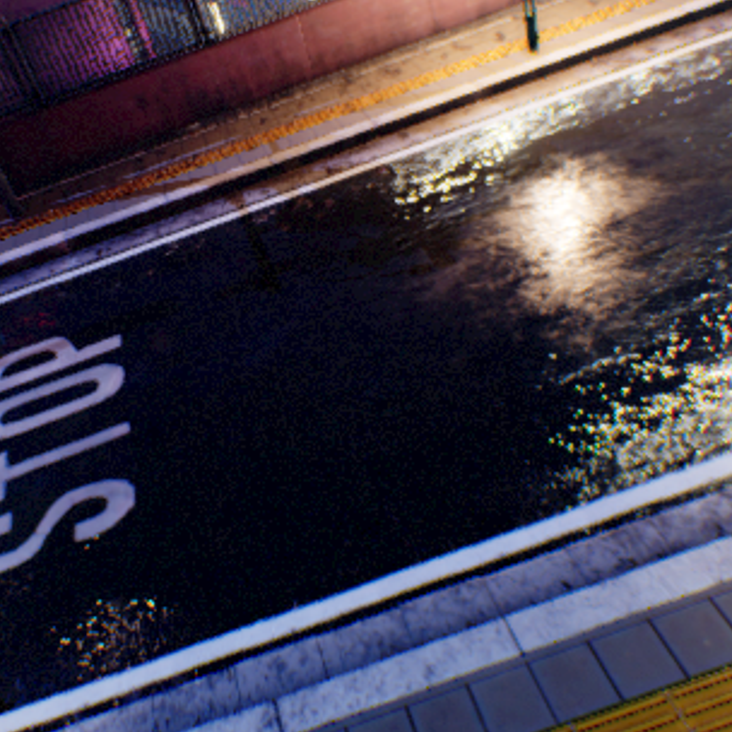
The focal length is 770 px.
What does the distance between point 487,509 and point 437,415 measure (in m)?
0.90

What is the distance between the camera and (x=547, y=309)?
6.85 meters

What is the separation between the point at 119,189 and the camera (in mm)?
9683

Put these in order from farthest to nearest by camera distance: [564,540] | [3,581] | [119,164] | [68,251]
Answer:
[119,164] → [68,251] → [3,581] → [564,540]

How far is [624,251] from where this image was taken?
7.19 m

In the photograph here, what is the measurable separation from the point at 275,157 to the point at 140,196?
5.97 ft

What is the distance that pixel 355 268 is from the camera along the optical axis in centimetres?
778

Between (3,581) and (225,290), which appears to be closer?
(3,581)

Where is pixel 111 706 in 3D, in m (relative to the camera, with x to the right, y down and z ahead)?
(-1.64, 2.11, 5.05)

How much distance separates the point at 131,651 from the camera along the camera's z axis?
529cm

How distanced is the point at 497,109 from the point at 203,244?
13.1ft

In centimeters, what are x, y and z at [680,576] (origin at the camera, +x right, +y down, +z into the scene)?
(166, 110, 486)

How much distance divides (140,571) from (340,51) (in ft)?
25.8

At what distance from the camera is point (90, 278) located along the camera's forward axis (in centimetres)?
867

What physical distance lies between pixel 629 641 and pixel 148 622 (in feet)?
9.72

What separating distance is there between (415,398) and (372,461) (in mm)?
677

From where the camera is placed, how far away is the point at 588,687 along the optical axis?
14.9 ft

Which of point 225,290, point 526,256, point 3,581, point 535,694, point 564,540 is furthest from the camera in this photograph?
point 225,290

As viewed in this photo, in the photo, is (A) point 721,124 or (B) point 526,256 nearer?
(B) point 526,256

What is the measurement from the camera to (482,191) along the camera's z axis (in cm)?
830

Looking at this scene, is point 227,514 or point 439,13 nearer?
point 227,514

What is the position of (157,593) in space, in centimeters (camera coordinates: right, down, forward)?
(-150, 156, 556)

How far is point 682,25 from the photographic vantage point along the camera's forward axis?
32.5 feet
